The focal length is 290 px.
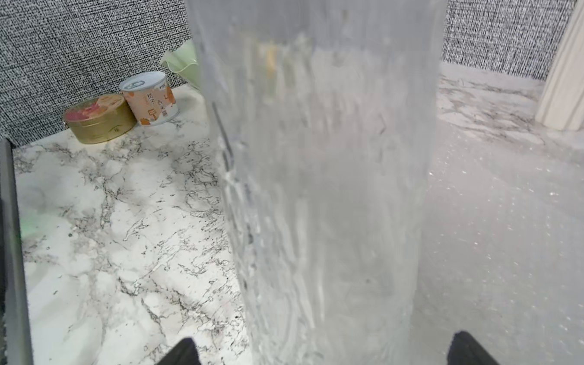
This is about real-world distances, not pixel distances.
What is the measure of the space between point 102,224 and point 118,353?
17.5 centimetres

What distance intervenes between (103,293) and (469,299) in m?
0.33

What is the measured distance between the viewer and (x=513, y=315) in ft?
0.67

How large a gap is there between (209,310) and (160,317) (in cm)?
4.1

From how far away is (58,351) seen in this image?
0.25m

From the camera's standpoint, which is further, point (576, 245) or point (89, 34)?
point (89, 34)

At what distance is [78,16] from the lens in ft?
1.93

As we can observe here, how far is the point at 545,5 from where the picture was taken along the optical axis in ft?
1.43

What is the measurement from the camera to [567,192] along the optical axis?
0.29m

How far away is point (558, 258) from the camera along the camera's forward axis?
230 mm

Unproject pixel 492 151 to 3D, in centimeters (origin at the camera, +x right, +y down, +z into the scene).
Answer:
(26.0, -3.8, 35.8)

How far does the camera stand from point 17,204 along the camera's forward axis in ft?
1.40

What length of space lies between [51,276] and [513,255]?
17.63 inches

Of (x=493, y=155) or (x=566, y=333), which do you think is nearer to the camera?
(x=566, y=333)

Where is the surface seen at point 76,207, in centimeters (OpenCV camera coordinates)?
(-27.8, 3.1, 40.1)

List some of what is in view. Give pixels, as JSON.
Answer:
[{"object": "clear wavy glass cylinder vase", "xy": [322, 209]}]

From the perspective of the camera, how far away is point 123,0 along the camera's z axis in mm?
622
